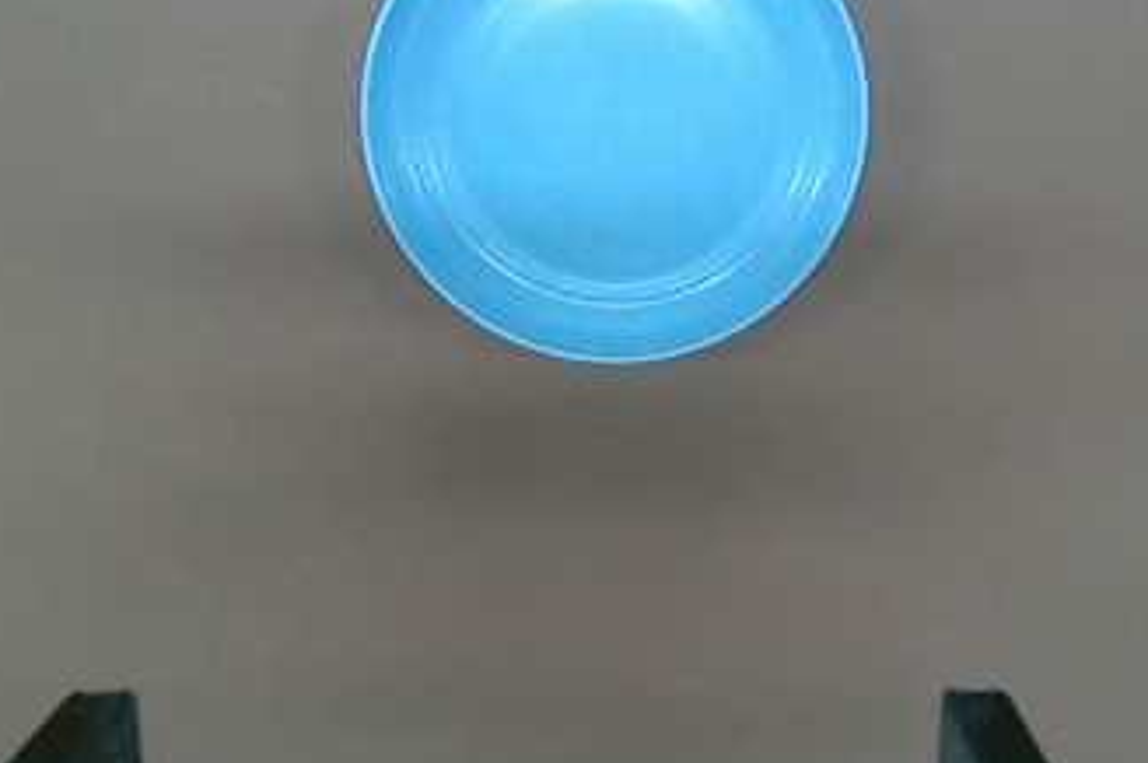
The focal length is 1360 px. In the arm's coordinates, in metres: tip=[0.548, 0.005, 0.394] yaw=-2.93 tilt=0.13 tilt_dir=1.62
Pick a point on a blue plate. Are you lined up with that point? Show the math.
Blue plate: pixel (614, 78)
Spot straight below the gripper: (624, 149)
Offset right in the picture ≈ -0.004 m
Offset up in the picture ≈ 0.028 m
Picture right, in the arm's axes = (cos(yaw), sin(yaw)) = (cos(-2.93), sin(-2.93)) = (-0.978, -0.210)
Picture up, in the arm's axes = (-sin(yaw), cos(yaw)) = (0.210, -0.978)
Move = offset right × picture right + offset up × picture up = -0.004 × (-0.978, -0.210) + 0.028 × (0.210, -0.978) = (0.010, -0.027) m
New position = tip + move = (0.548, 0.005) + (0.010, -0.027) = (0.558, -0.022) m
Distance to move = √(0.010² + (-0.027)²) = 0.029 m
Lined up (within 0.02 m)? 0.029 ≥ 0.02, so no
